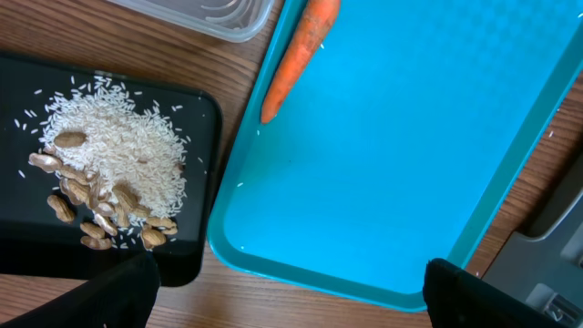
> How much distance lies between the point at column 391, row 35 and the point at column 535, row 141, point to point (centimetres)? No need to be exact.
Roughly 20 centimetres.
> Give me the depth of the point at column 249, row 292. Answer in centimetres. No need to be exact.
About 34 centimetres.
> Could you tell me how far apart the point at column 367, row 139 and the point at column 146, row 143 really are (centimetres)? No need to be exact.
approx 21 centimetres
> From where this photo was taken, how far away is the point at column 343, row 81 (centimetres)? No need to be exact.
Estimated at 29 centimetres.
> Work out how far the point at column 168, row 152 is from the camera's viewpoint. Answer in centimetres. No need to be exact.
The depth is 28 centimetres.
> how much deeper in the frame is the point at column 535, row 141 than the point at column 146, row 143
Answer in centimetres. No need to be exact.
My estimate is 5 centimetres.
> Give the depth of the point at column 391, row 35 relative to the camera. Answer in centimetres. No need to be exact.
Somewhere near 28 centimetres.
> How far off is the point at column 367, row 139 from whoever took this picture (centimetres)? No need to be exact.
Looks like 31 centimetres.
